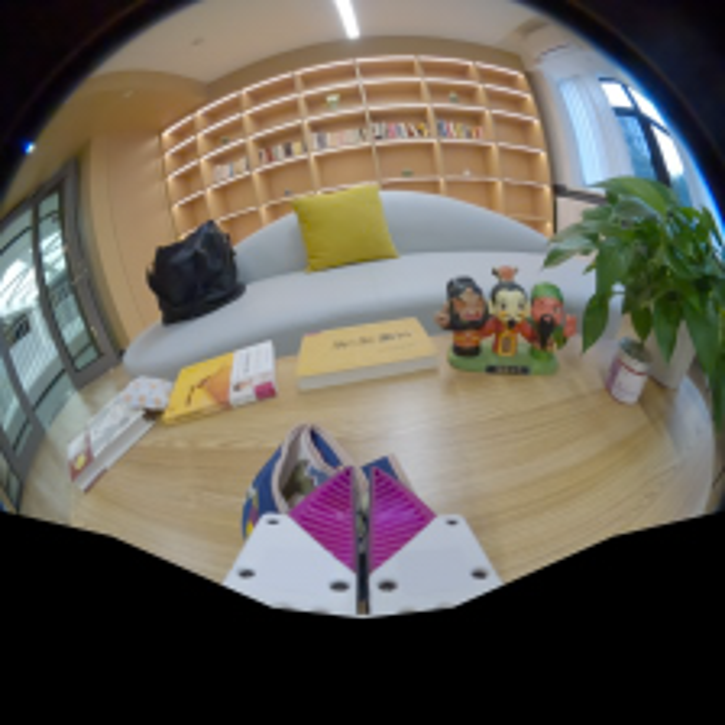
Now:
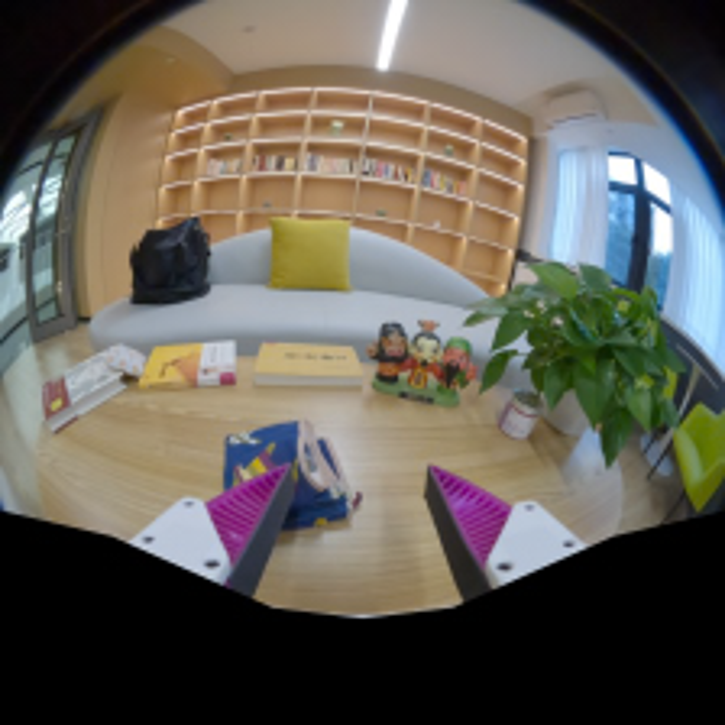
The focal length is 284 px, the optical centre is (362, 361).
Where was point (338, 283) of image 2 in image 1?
[382, 250]
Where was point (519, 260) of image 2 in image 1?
[558, 195]
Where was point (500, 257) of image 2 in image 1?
[538, 195]
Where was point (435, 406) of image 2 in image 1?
[532, 376]
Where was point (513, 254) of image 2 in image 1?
[550, 190]
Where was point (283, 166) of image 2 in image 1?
[292, 152]
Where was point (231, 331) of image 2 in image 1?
[270, 330]
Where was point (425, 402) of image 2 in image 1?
[519, 374]
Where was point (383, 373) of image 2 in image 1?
[461, 345]
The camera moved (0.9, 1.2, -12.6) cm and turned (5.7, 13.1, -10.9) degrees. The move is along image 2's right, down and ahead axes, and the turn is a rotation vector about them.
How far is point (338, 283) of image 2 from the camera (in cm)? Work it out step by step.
In image 1: (382, 250)
Lens distortion: small
Corrected for the turn = (382, 250) rotated by (-5.7, -13.1, 10.9) degrees = (335, 281)
Shift in x = 335 - 338 = -3 px, too small to triangulate
Estimated depth ≈ 132.4 cm
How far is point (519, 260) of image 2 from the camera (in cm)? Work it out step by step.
In image 1: (558, 195)
Lens distortion: too large to triangulate
Estimated depth ≈ 270.3 cm
